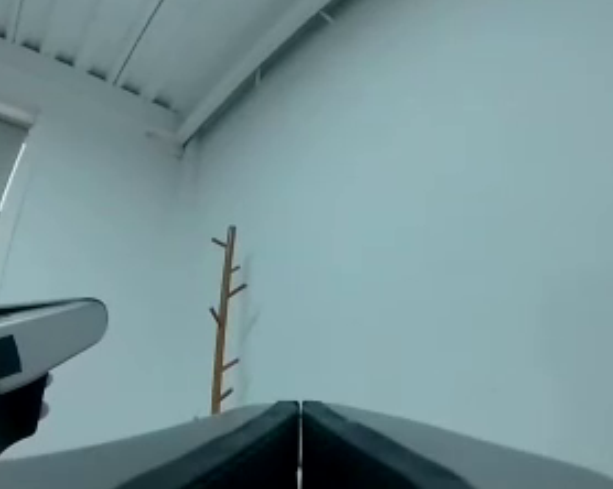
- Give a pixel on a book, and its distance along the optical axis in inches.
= not in this picture
- What's the distance between the wooden coat stand @ <221, 322> and pixel <422, 18>? [inches] Number only.
= 55.0
